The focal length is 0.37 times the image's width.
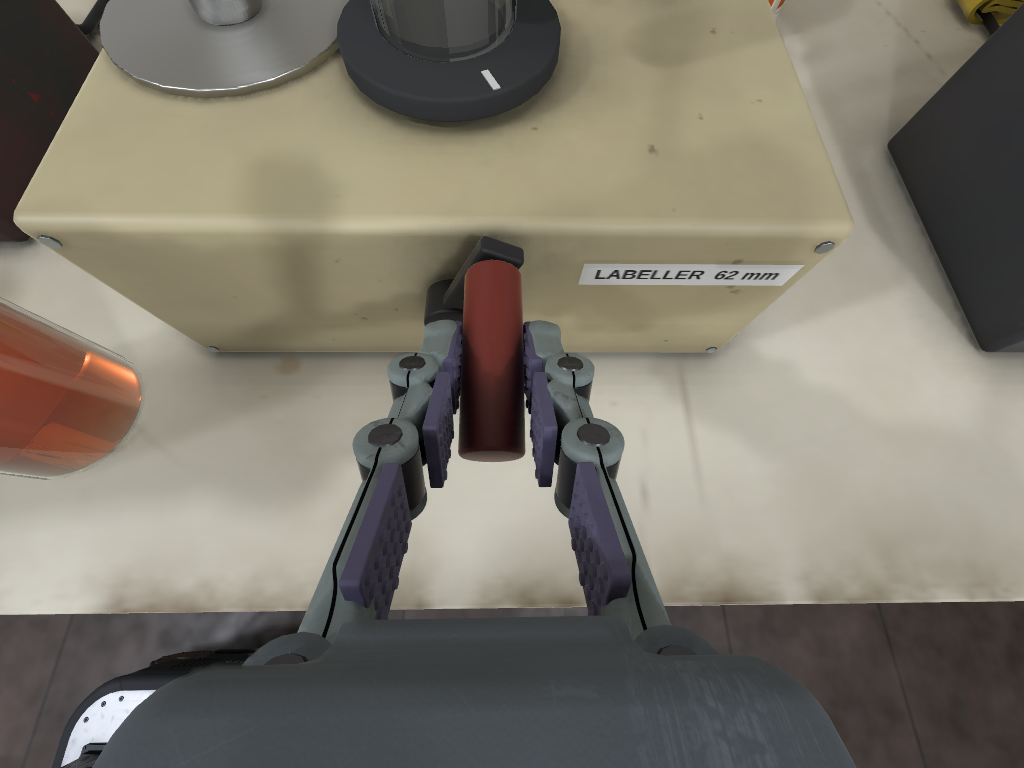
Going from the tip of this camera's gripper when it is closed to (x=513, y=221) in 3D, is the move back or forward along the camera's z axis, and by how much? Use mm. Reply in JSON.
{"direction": "forward", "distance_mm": 23}

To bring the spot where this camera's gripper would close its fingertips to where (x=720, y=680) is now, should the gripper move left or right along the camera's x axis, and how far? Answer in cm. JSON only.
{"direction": "right", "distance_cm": 2.9}

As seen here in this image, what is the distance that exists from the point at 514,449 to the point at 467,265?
77mm

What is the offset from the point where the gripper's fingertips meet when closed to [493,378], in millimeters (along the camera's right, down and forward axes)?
(1, 2, -9)

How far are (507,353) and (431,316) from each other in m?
0.065

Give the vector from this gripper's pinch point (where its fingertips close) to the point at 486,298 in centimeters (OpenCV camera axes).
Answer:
(-0.2, -2.6, 0.2)

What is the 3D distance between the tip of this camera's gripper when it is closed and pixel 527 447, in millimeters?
120

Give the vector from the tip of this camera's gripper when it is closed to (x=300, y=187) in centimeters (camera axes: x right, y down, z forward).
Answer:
(-7.9, -7.6, 2.6)

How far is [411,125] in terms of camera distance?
17.9 cm

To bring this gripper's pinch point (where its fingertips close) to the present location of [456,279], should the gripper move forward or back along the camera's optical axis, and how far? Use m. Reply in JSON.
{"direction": "forward", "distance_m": 0.031}

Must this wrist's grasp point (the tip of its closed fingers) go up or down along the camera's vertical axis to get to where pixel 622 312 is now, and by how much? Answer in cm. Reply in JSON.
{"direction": "up", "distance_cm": 3.5}

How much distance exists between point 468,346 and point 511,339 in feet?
0.049

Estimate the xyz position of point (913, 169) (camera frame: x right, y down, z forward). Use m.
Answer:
(0.319, -0.170, 0.324)

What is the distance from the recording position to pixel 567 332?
24.4 centimetres

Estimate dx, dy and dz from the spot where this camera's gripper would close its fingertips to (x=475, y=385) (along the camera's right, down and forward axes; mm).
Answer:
(-5, 4, -8)

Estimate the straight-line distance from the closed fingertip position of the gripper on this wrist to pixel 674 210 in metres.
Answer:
0.102

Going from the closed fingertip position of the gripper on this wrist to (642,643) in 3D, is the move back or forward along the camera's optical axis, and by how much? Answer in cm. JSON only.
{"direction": "back", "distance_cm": 8.0}

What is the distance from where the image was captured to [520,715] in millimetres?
41

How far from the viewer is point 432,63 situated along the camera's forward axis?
0.563 ft

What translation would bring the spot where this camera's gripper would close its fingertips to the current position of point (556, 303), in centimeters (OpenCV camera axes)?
(3.0, -3.9, 7.4)
